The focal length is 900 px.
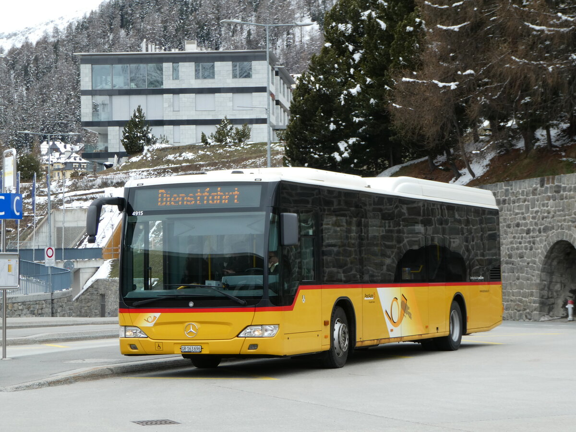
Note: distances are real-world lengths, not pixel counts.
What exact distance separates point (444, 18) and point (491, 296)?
19.1 meters

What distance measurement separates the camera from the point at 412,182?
16438 mm

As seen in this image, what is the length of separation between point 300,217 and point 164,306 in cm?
232

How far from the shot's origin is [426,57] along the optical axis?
36688 mm

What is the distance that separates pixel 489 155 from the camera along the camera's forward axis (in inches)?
1499

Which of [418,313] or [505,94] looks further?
[505,94]

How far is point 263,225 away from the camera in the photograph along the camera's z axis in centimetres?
1238

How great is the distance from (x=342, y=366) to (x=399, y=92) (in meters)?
25.2

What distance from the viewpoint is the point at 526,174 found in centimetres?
3394

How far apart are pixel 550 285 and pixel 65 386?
76.8ft

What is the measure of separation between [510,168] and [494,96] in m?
3.34

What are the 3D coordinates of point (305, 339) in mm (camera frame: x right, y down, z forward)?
(242, 1755, 12727)

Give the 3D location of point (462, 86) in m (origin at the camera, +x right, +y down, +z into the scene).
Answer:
(6.84, -5.11, 35.25)

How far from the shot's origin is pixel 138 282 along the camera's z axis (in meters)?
12.7

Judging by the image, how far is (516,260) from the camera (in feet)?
107

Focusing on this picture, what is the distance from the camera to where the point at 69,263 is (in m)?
59.8

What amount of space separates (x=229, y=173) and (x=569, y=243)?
835 inches

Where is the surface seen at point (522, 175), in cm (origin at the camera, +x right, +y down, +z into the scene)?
(893, -155, 3416)

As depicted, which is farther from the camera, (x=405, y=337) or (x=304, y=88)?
(x=304, y=88)

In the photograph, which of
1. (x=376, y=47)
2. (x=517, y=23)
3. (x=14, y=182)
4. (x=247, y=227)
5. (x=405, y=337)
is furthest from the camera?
(x=376, y=47)

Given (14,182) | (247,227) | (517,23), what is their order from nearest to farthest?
(247,227) → (14,182) → (517,23)

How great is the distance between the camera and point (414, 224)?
1630 cm

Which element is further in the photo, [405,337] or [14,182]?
[14,182]
